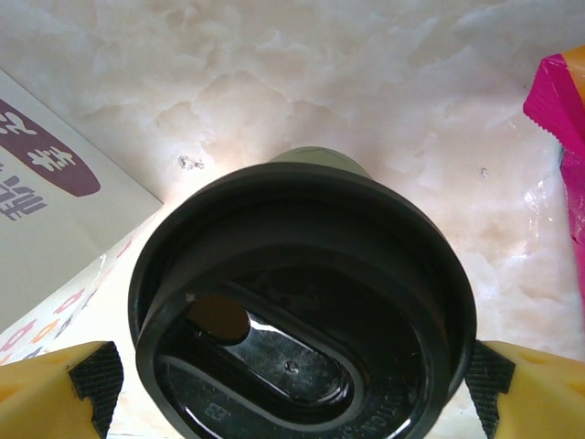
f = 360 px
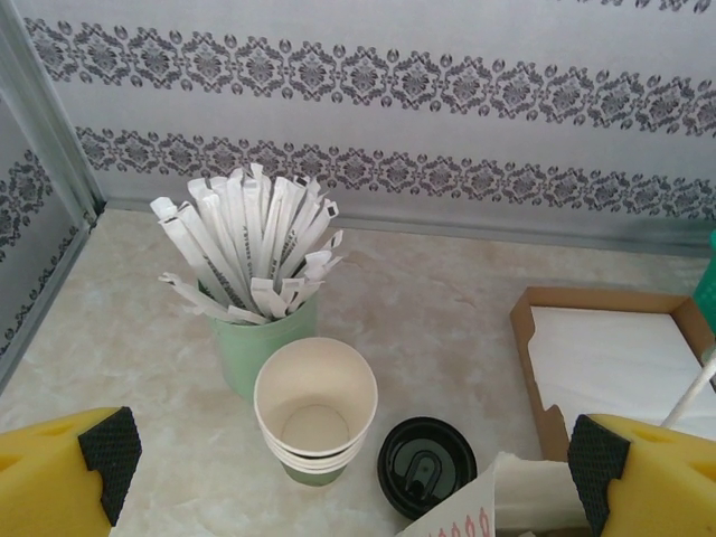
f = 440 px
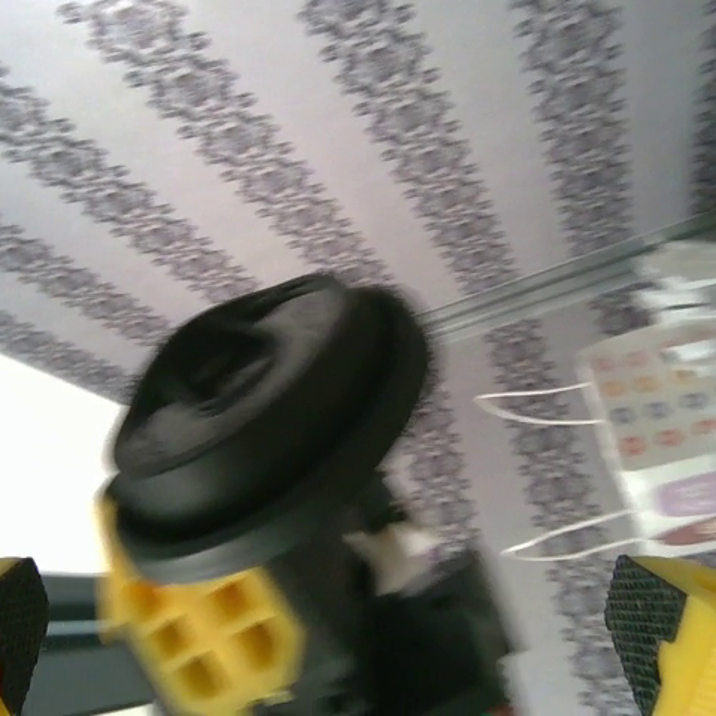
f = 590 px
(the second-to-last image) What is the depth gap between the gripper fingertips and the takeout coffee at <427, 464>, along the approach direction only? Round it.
23 cm
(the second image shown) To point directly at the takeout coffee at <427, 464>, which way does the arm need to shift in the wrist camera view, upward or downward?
down
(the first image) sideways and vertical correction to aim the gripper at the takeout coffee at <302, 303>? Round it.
0 cm right; 2 cm up
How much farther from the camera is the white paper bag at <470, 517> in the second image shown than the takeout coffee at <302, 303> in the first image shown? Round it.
12 cm
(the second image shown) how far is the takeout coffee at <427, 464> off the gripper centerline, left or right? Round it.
7 cm right
